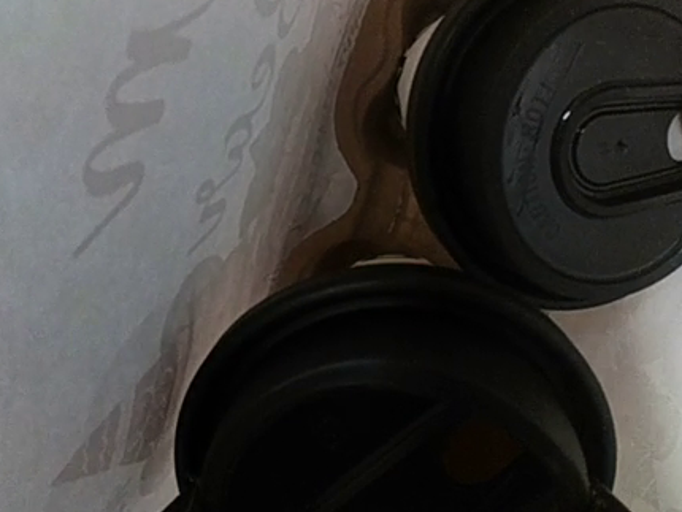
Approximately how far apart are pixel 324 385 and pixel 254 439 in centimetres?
1.4

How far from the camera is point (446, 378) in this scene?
0.242ft

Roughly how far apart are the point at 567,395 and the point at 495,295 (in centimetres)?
2.4

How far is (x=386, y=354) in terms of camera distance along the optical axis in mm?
76

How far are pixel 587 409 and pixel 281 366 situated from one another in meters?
0.055

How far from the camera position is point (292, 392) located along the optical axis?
7.7cm

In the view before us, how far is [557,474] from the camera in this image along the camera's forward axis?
72mm

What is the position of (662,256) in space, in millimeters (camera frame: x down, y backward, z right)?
(1, -102, 69)

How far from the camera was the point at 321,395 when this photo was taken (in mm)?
77

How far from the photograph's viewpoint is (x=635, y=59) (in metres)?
0.084

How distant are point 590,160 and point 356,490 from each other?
2.82 inches

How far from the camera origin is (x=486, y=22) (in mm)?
91

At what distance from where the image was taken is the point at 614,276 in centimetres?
10.1

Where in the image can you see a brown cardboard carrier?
[373, 145]

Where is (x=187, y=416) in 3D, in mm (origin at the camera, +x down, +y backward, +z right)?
(29, -91, -28)

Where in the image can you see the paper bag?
(108, 160)
